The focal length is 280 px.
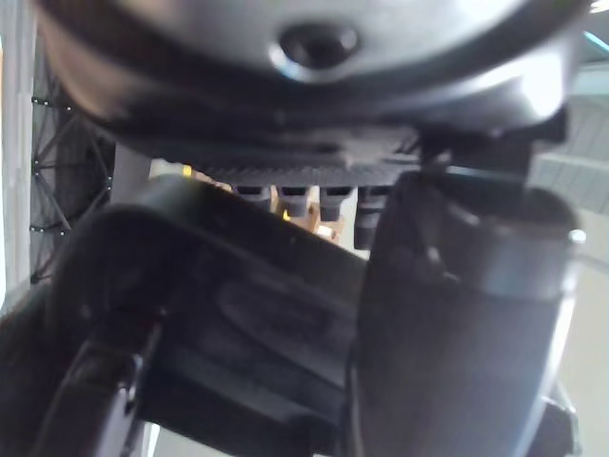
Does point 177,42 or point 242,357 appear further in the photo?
point 242,357

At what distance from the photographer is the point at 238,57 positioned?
3.9 centimetres

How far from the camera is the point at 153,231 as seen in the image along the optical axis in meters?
0.082

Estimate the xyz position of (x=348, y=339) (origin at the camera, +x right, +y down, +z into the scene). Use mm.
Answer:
(10, 29, 87)

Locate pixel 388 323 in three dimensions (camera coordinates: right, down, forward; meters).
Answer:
(0.014, 0.015, 0.055)

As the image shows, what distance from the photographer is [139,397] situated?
0.306 ft

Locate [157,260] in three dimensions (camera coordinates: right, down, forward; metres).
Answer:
(-0.048, 0.005, 0.085)

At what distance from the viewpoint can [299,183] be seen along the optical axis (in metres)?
0.074

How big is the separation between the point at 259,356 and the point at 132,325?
0.137 feet

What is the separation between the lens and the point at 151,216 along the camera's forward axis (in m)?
0.082

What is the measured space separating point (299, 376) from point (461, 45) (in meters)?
0.091

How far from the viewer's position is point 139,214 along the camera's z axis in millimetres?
82

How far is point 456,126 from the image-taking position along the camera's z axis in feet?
0.145

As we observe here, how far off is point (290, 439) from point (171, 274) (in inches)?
2.69

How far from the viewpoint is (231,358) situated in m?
0.092

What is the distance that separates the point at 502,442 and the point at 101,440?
0.093 metres

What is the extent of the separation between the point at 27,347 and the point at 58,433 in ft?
0.120

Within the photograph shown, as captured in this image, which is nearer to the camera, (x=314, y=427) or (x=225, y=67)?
(x=225, y=67)

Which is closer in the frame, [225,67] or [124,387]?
[225,67]

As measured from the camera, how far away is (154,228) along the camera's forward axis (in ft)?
0.270
